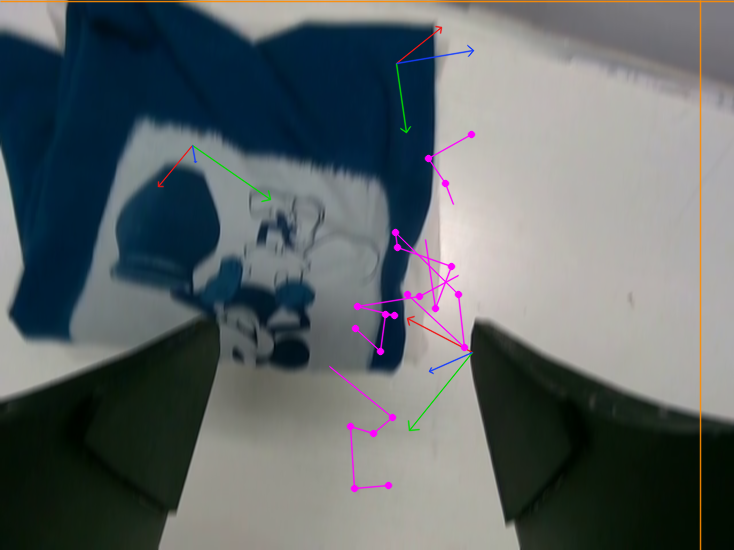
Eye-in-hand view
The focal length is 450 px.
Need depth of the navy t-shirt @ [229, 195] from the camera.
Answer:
27.3 centimeters.
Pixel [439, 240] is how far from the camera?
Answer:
33.9 centimeters.
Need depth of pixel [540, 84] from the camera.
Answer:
34.6 centimeters.
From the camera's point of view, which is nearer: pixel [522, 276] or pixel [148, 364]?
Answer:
Pixel [148, 364].
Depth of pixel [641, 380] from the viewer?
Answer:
36.0 centimeters.
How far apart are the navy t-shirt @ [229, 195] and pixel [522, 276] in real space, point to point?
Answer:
22.3 centimeters.
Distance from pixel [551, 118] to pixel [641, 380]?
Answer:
22.2 centimeters.
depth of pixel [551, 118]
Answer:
34.7 centimeters.
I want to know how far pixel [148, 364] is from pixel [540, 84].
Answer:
35.2 centimeters.
